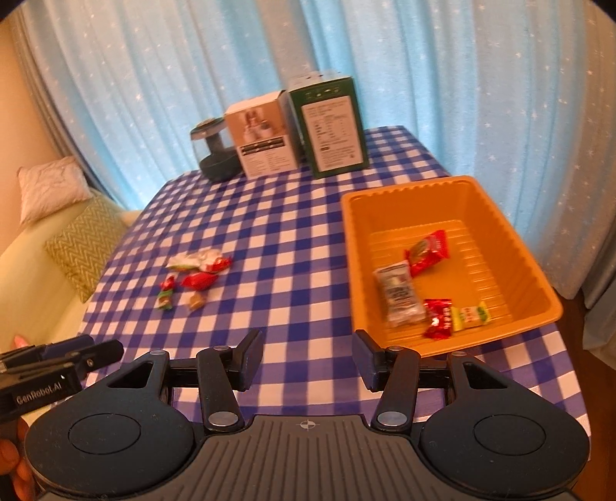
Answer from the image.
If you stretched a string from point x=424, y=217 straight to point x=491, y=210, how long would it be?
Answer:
A straight line from point x=424, y=217 to point x=491, y=210 would be 11.3 cm long.
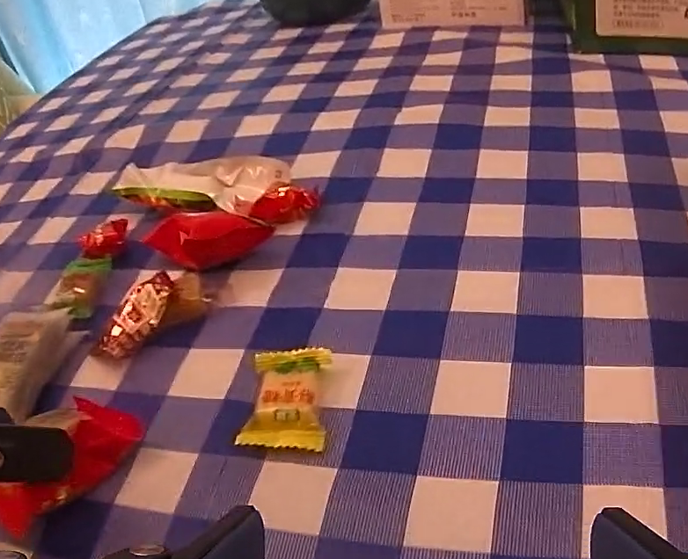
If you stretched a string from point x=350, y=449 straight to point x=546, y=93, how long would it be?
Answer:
A straight line from point x=350, y=449 to point x=546, y=93 would be 29.5 cm long.
